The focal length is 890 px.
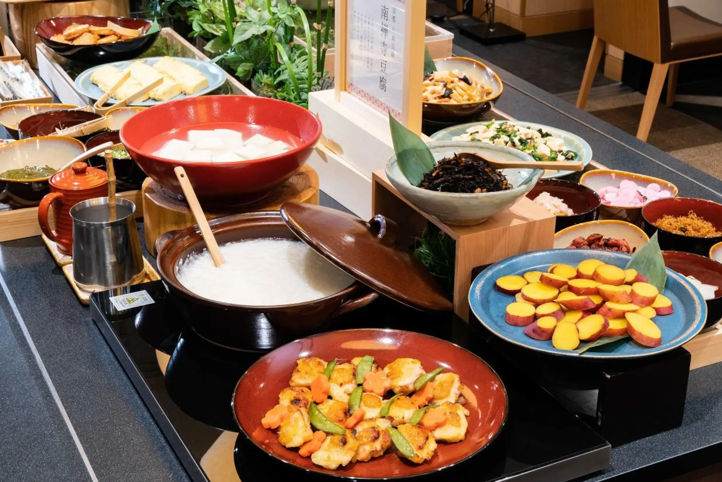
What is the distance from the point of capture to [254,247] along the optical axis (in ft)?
4.17

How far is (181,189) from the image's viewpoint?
139 cm

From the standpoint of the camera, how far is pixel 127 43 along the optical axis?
223 cm

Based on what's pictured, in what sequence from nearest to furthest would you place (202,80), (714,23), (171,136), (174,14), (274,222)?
(274,222) → (171,136) → (202,80) → (174,14) → (714,23)

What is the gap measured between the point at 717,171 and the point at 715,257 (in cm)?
278

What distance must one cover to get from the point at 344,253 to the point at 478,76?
103 centimetres

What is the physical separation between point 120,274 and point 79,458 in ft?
1.24

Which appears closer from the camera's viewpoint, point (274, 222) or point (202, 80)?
point (274, 222)

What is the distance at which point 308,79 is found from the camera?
1893mm

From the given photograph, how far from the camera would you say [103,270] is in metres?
1.32

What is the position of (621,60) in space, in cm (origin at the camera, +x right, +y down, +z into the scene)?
(146, -101, 495)

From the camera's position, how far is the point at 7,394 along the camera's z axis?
3.72 ft

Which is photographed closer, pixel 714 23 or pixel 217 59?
pixel 217 59

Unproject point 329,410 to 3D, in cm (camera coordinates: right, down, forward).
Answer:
(-3, 18, 95)

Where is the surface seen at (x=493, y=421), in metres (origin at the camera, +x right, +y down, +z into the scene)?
(0.14, 0.19, 0.94)

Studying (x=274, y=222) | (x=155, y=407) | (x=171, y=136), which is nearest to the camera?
(x=155, y=407)

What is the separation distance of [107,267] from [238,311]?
1.11 ft

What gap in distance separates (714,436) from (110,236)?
856mm

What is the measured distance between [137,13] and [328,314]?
5.96 feet

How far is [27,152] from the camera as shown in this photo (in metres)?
1.65

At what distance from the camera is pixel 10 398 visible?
1124 millimetres

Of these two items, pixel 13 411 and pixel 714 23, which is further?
pixel 714 23

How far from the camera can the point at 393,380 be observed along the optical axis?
991mm
